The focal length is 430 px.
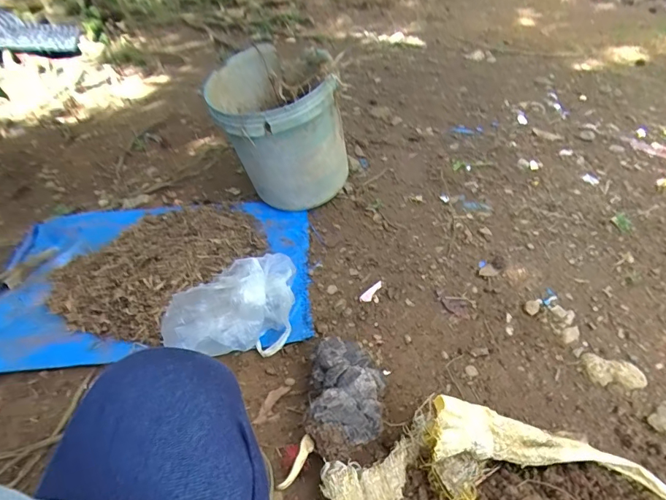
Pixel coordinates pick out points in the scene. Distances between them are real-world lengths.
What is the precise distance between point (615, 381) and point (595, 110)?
1.197 meters

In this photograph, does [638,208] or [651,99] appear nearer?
[638,208]

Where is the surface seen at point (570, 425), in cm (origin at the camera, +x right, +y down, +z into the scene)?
(38.0, 28.1, 68.8)

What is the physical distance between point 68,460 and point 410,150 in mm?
1227

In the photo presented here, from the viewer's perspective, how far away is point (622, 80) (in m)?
1.797

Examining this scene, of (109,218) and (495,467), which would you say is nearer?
(495,467)

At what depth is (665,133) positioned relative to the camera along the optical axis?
56.47 inches

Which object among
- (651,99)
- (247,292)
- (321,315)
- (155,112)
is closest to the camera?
(247,292)

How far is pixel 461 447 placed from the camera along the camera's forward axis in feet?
1.932

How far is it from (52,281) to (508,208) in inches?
43.91

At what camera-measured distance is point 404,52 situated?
204.2 cm

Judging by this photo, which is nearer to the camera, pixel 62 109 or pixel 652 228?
pixel 652 228

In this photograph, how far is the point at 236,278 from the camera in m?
0.772

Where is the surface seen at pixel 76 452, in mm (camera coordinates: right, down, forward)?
(-170, 134, 286)

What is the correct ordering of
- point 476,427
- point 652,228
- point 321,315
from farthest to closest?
1. point 652,228
2. point 321,315
3. point 476,427

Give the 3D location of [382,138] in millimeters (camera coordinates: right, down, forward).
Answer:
(162, -367, 1418)

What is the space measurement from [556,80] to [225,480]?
194.5 centimetres

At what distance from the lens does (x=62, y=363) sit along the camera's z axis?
0.815m

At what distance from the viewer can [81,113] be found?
84.56 inches

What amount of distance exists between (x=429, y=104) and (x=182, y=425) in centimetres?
154.6

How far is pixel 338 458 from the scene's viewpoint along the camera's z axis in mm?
640

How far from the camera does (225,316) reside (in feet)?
2.476

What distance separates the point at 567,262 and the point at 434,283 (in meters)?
0.303
